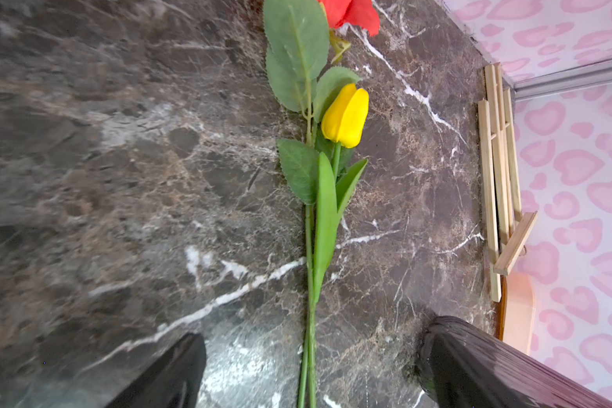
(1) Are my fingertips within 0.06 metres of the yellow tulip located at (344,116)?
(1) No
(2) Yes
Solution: (1)
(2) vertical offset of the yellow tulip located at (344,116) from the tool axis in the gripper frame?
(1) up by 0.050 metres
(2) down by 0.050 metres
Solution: (1)
